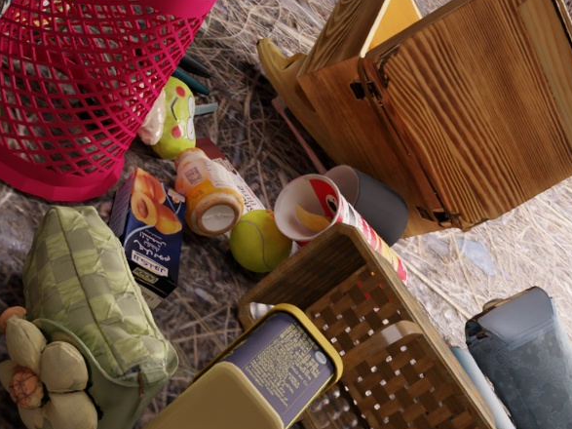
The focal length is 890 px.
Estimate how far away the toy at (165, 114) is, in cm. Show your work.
Edges: (192, 90), (155, 154)
Actual size across the view ≈ 7.9 cm
Apparent size = √((192 - 155)² + (154 - 90)²) = 74 px
Depth = focal length × actual size / apparent size = 890 × 7.9 / 74 = 95.0 cm
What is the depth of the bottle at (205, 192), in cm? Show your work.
Edges: (200, 149), (201, 235)
Actual size across the view ≈ 8.8 cm
Apparent size = √((201 - 200)² + (235 - 149)²) = 86 px
Depth = focal length × actual size / apparent size = 890 × 8.8 / 86 = 91.1 cm
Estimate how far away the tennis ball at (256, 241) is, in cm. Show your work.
Edges: (241, 216), (275, 267)
Actual size across the view ≈ 6.3 cm
Apparent size = √((275 - 241)² + (267 - 216)²) = 61 px
Depth = focal length × actual size / apparent size = 890 × 6.3 / 61 = 91.9 cm
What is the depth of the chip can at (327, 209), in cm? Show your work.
Edges: (310, 174), (403, 282)
Actual size across the view ≈ 15.1 cm
Apparent size = √((403 - 310)² + (282 - 174)²) = 143 px
Depth = focal length × actual size / apparent size = 890 × 15.1 / 143 = 94.0 cm
